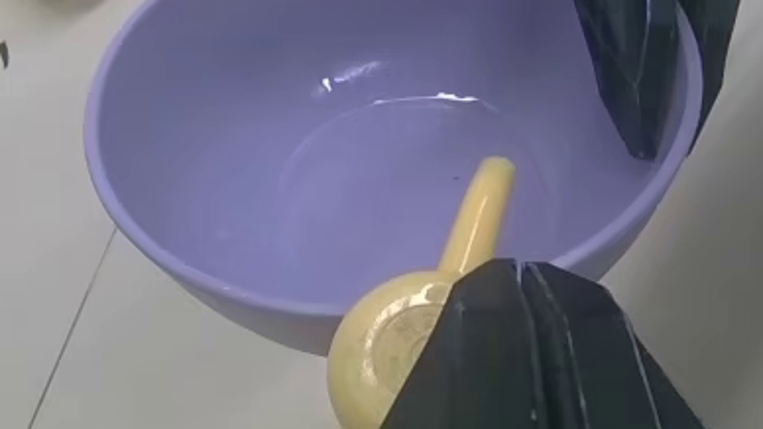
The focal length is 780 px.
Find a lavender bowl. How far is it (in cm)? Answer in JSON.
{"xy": [329, 138], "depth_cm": 22.2}
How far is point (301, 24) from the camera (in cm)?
21.8
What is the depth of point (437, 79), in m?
0.228
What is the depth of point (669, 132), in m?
0.163
